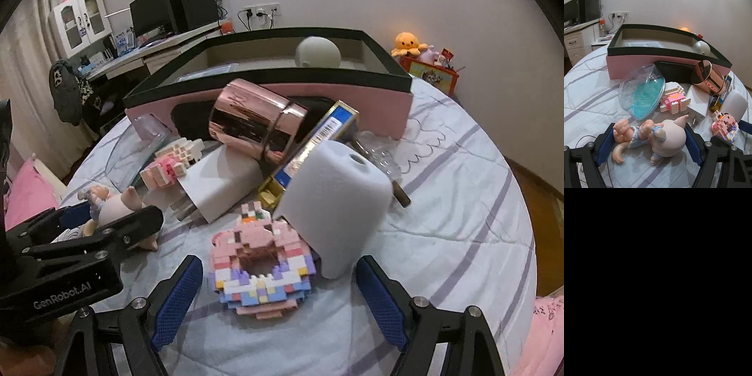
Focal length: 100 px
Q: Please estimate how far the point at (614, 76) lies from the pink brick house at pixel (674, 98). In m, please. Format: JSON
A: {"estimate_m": 0.11}
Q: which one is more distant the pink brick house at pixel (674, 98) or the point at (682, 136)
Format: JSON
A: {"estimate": "pink brick house at pixel (674, 98)"}
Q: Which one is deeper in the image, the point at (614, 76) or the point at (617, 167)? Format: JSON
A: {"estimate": "point at (614, 76)"}
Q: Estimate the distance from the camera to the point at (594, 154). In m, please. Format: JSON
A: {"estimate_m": 0.05}
